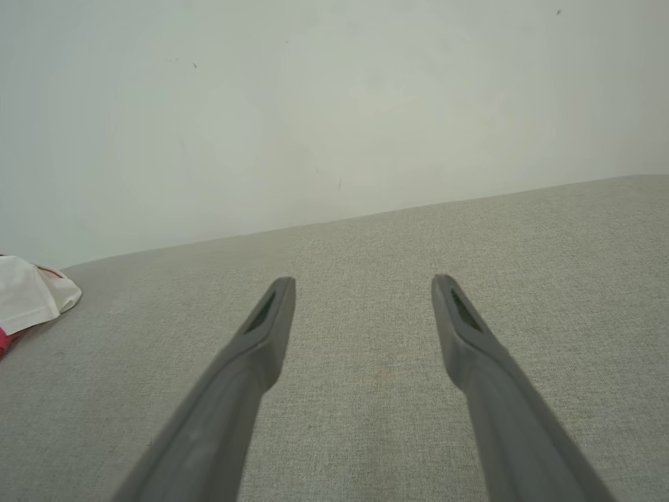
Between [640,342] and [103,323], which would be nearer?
[640,342]

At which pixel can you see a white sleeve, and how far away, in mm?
[13,297], 390 mm

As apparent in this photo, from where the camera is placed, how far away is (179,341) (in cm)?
31.3

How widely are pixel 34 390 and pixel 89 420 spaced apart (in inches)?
3.74

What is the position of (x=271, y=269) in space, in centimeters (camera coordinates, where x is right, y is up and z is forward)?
(-6.8, -2.1, 38.7)

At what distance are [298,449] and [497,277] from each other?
200mm

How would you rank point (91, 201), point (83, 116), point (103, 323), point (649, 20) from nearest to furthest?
point (103, 323)
point (649, 20)
point (83, 116)
point (91, 201)

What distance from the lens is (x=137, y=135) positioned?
688 millimetres

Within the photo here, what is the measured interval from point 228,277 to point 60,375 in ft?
0.562

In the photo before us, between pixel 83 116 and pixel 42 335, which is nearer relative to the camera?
pixel 42 335

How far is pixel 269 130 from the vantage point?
2.085 ft

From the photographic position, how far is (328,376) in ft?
0.769

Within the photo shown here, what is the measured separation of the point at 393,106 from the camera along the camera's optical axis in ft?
1.890

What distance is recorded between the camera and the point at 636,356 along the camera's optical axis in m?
0.181

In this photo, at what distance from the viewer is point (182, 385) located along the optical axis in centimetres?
26.6

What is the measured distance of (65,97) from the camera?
680mm

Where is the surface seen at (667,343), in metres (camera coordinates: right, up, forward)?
(0.207, -0.057, 0.182)

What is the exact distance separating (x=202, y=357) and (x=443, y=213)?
0.310 meters
